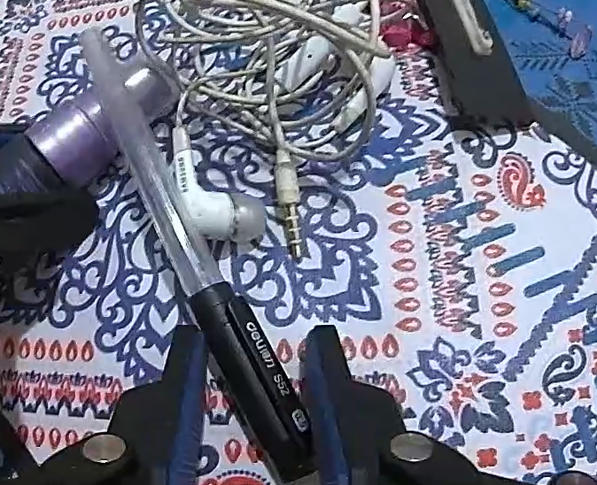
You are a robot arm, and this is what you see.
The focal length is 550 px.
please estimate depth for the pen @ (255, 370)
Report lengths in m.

0.120

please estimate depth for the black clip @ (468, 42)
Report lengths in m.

0.150

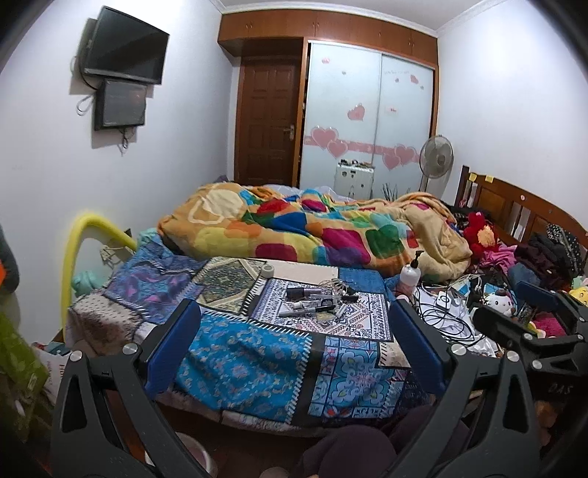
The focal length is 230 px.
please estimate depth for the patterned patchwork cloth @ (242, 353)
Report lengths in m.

0.409

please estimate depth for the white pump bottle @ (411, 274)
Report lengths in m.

0.654

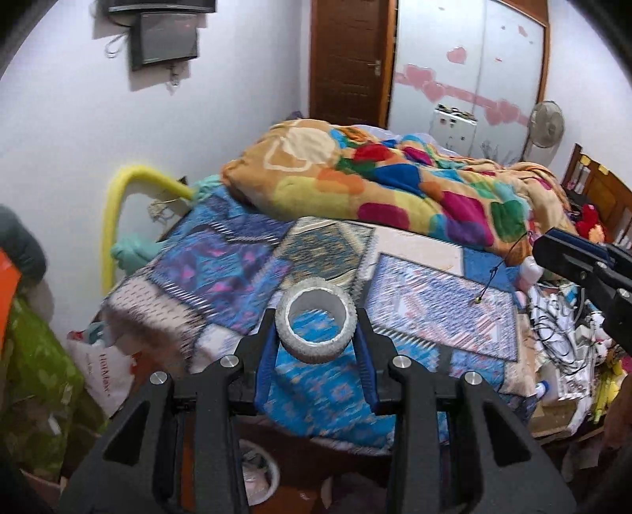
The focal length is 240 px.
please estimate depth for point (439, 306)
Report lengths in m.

0.397

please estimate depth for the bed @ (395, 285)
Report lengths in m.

0.434

